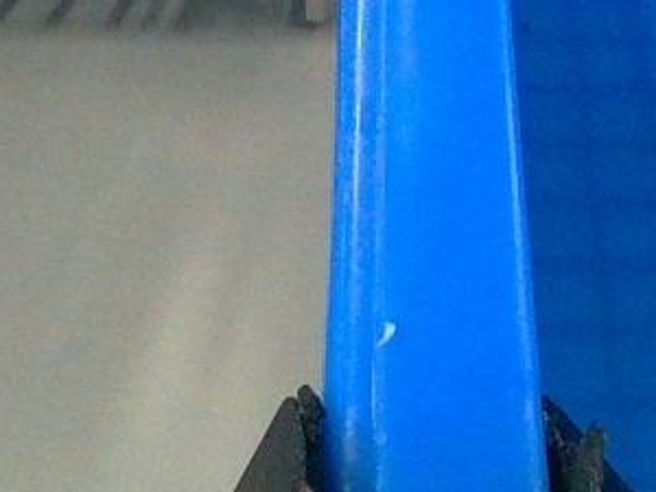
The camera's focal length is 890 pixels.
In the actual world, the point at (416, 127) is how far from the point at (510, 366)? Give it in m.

That's roughly 0.028m.

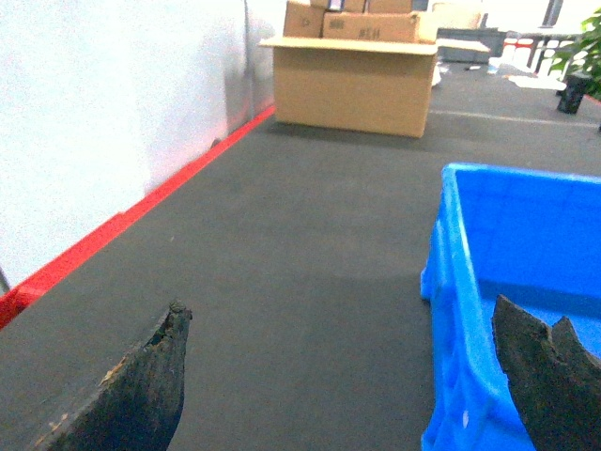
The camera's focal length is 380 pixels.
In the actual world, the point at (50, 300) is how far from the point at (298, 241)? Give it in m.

That's roughly 0.348m.

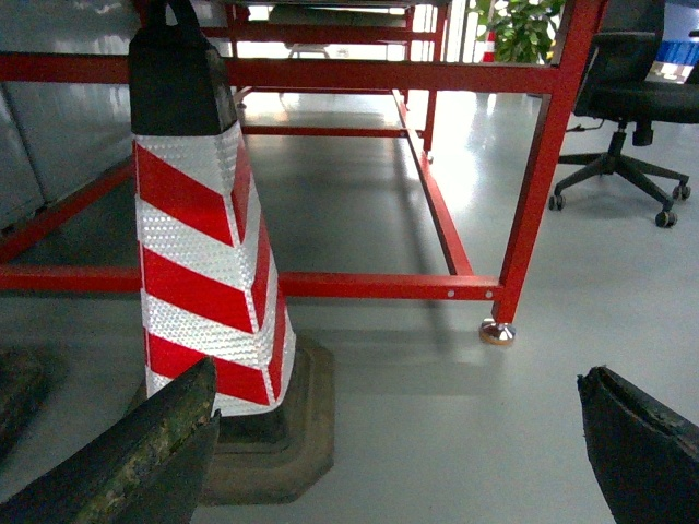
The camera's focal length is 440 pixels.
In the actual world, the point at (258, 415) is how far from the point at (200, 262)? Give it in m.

That's roughly 0.258m.

